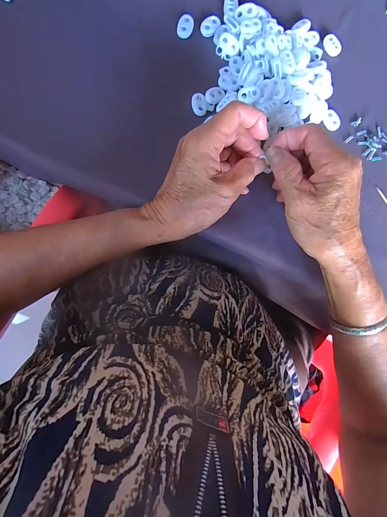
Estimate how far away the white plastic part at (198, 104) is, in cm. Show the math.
Endpoints: (197, 93), (200, 116)
Actual size ≈ 2.5 cm
Size in the image = sqrt((200 - 197)^2 + (116 - 93)^2) = 23 px
Focal length ≈ 270 px
Depth = focal length * actual size / size in the image = 270 * 2.5 / 23 = 29.3 cm
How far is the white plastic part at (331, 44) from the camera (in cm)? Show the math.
Endpoints: (332, 33), (332, 57)
Actual size ≈ 2.6 cm
Size in the image = 57 - 33 = 24 px
Depth = focal length * actual size / size in the image = 270 * 2.6 / 24 = 29.2 cm
